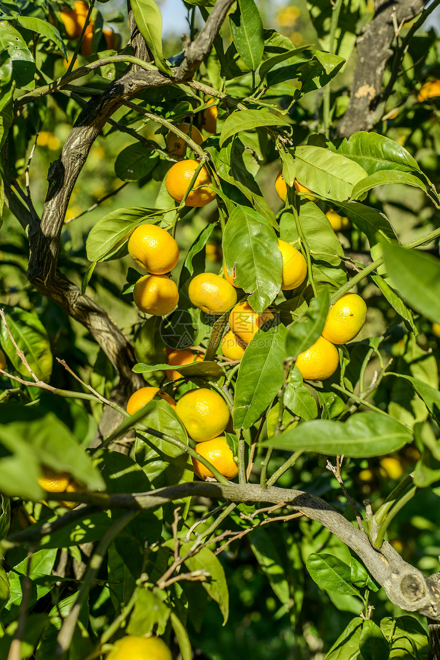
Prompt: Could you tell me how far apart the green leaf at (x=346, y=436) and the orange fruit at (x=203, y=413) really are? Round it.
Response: My estimate is 21 cm.

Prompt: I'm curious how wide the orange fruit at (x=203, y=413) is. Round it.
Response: 5 cm wide.

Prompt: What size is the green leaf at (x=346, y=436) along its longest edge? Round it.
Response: I make the green leaf at (x=346, y=436) about 10 cm.

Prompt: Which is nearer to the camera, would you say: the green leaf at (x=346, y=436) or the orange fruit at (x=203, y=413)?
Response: The green leaf is closest.

